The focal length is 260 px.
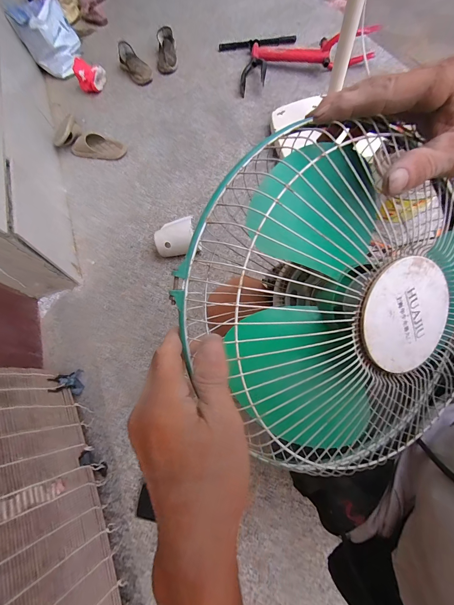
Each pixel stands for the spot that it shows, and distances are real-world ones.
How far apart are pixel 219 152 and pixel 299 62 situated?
583mm

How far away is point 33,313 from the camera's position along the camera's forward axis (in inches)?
31.33

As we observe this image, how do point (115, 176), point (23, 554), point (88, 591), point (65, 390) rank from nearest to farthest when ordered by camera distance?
1. point (23, 554)
2. point (88, 591)
3. point (65, 390)
4. point (115, 176)

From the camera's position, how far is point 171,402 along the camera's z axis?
15.3 centimetres

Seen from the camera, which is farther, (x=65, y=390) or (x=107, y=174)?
(x=107, y=174)

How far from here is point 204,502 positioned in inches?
5.38

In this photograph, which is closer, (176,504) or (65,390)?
(176,504)

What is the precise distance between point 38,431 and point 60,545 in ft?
0.70

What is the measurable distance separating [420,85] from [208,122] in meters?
1.13

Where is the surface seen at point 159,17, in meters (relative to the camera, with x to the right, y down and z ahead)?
(-0.326, -1.384, 1.238)

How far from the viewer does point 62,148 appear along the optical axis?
3.465 feet

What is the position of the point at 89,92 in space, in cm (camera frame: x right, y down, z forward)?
(-63.1, -96.2, 116.8)

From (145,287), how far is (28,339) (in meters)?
0.36

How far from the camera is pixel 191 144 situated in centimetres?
105.5

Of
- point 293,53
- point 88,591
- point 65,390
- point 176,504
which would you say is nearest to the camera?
point 176,504

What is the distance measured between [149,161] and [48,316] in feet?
2.29

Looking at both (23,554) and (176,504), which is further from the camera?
(23,554)

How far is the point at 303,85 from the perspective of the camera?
3.775 ft

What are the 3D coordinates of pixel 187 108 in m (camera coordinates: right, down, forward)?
(-0.173, -0.850, 1.120)

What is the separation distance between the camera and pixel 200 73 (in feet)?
3.90

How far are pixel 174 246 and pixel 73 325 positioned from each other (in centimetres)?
40.4

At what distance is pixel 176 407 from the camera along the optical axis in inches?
5.95

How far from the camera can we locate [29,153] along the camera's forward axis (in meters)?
0.87
